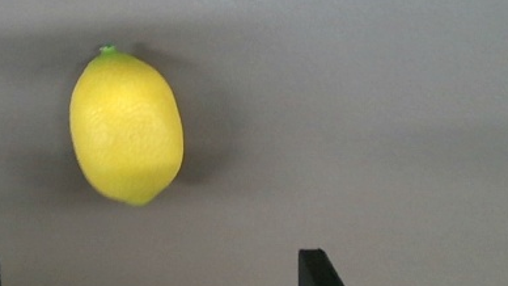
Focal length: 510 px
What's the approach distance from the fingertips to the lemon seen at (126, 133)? 104 millimetres
